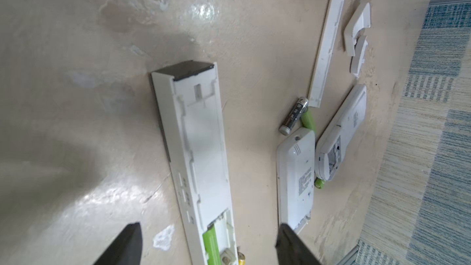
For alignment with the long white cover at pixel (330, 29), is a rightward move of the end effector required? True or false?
true
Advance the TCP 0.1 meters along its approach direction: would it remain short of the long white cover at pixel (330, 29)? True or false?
true
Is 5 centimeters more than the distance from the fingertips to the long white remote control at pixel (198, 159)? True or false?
true
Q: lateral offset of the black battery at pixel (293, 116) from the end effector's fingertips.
85 millimeters to the right
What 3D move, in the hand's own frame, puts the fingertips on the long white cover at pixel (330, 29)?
137 millimeters to the right, then 54 millimeters up, then 187 millimeters forward
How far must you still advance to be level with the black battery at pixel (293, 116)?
124 millimeters
